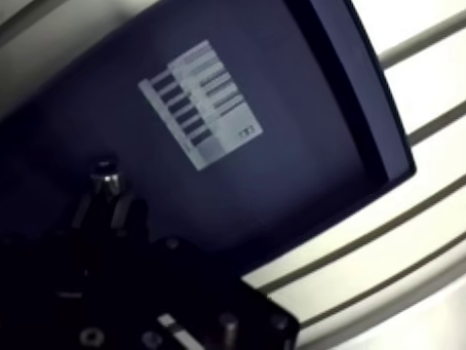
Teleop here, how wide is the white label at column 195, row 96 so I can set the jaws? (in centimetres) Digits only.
3.6
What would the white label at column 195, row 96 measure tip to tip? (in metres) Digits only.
0.050
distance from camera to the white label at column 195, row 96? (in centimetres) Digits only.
17.1
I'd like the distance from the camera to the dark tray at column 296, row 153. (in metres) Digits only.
0.184
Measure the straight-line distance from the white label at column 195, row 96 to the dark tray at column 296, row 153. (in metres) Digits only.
0.056
